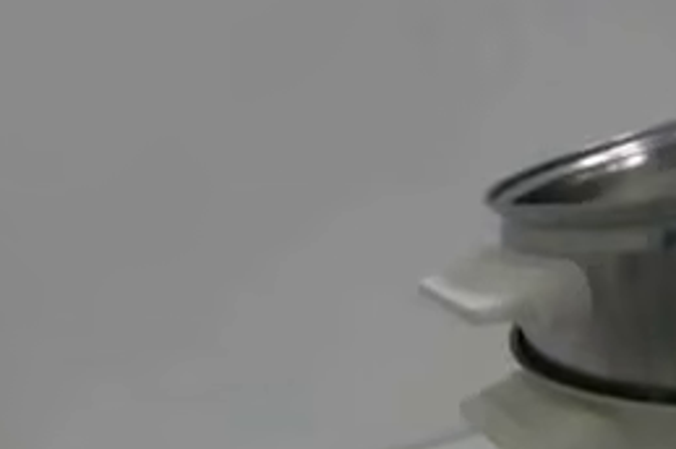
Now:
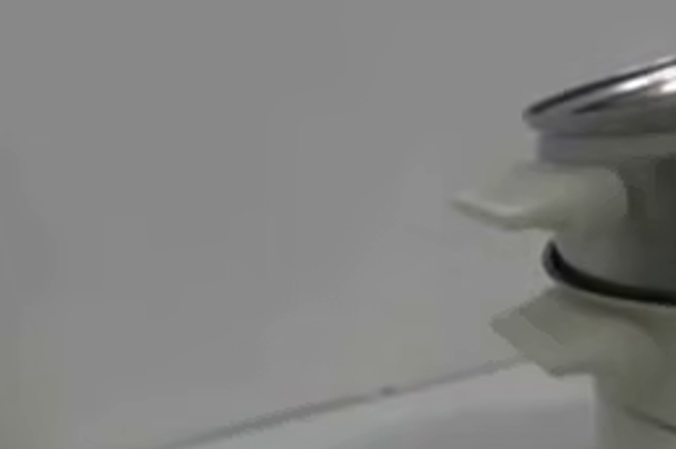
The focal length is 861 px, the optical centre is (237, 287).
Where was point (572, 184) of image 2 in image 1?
[536, 276]
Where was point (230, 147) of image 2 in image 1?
[196, 216]
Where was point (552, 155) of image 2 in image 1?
[515, 243]
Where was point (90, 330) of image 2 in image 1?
[55, 401]
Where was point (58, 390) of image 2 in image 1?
out of view
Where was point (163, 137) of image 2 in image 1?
[128, 206]
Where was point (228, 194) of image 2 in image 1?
[194, 263]
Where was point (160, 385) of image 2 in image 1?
out of view
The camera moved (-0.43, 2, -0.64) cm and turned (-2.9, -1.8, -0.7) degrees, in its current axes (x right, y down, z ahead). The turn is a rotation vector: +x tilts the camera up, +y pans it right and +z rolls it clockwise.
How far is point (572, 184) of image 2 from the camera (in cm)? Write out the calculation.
Match in image 1: (536, 276)
Lens distortion: small
With the camera's turn undone = (536, 276) rotated by (2.9, 1.8, 0.7) degrees = (568, 236)
Shift in y = 236 - 184 = 52 px
Pixels from centre = 236 - 287 = -51 px
Depth = (focal length · move down - pixels from centre · move ahead) / shift = (861 · 2 - (-51) · (-0.64)) / 52 = (1722 - 32.64) / 52 = 1689.36 / 52 = 32.5 cm
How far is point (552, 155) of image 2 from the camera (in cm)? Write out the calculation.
Match in image 1: (515, 243)
Lens distortion: small
With the camera's turn undone = (515, 243) rotated by (2.9, 1.8, 0.7) degrees = (547, 202)
Shift in y = 202 - 155 = 47 px
Pixels from centre = 202 - 287 = -85 px
Depth = (focal length · move down - pixels from centre · move ahead) / shift = (861 · 2 - (-85) · (-0.64)) / 47 = (1722 - 54.4) / 47 = 1667.6 / 47 = 35.5 cm
